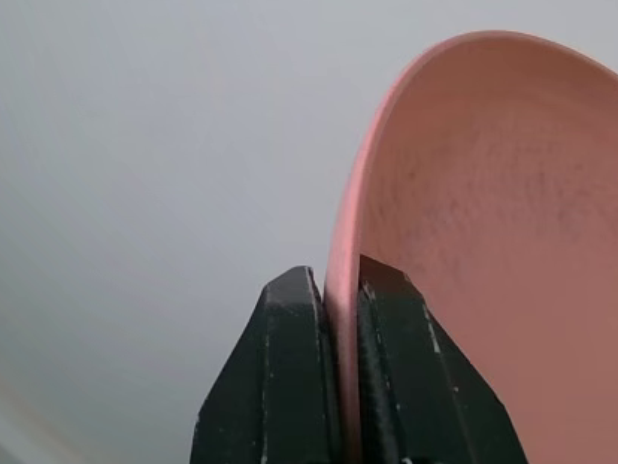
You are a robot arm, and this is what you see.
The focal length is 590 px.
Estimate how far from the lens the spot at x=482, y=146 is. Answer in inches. Roughly 6.2 inches from the viewpoint.
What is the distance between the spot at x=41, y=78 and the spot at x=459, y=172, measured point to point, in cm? Best guess: 85.6 centimeters.
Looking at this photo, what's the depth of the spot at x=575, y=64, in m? Looks like 0.172 meters.
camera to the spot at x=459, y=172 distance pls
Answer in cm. About 14.9 centimeters from the camera.
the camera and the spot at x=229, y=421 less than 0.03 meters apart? No.
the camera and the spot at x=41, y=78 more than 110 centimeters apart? No.
